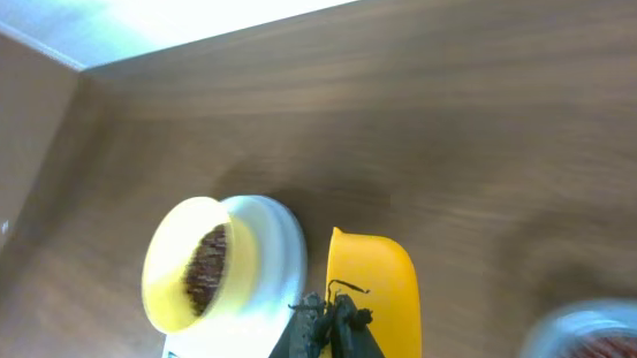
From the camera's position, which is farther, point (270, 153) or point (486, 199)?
point (270, 153)

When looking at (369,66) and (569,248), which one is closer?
(569,248)

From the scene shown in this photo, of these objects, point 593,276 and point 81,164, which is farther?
point 81,164

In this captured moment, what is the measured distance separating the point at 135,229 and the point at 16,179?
547 millimetres

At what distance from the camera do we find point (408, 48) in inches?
14.58

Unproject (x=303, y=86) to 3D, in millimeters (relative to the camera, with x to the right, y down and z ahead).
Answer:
(-17, -110, 447)

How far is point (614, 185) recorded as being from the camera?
0.23m

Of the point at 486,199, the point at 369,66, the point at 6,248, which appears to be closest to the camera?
the point at 486,199

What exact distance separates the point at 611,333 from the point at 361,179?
8.64 inches

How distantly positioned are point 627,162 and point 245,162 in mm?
370

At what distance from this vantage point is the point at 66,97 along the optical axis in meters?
0.95

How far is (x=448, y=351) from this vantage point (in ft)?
0.86

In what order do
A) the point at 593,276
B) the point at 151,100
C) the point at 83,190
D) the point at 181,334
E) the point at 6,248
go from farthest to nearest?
the point at 6,248 > the point at 83,190 > the point at 151,100 > the point at 181,334 > the point at 593,276

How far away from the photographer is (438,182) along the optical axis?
30.6 centimetres

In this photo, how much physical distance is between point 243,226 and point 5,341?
26.76 inches

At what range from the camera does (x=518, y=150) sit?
0.28 m

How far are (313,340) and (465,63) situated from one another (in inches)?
12.49

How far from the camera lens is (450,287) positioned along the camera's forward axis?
0.899 feet

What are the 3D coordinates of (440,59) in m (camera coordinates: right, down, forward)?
(0.115, -0.112, 0.344)

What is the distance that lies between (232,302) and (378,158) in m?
0.18

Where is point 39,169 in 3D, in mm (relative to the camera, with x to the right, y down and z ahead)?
(-674, -23, 923)

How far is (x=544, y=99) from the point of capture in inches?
10.91

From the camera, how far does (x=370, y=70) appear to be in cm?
39.2
